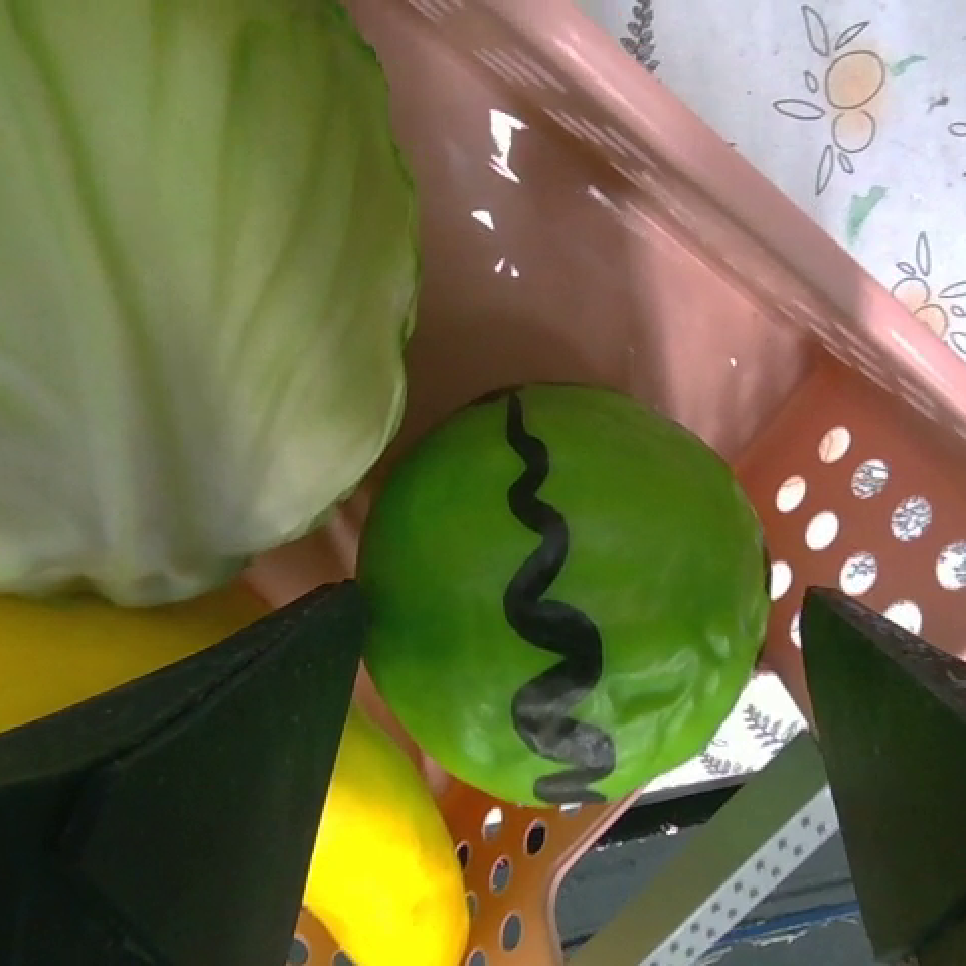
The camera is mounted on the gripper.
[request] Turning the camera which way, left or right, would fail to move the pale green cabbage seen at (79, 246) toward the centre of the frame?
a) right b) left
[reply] a) right
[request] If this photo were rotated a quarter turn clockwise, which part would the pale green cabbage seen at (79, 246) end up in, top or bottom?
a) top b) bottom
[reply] a) top
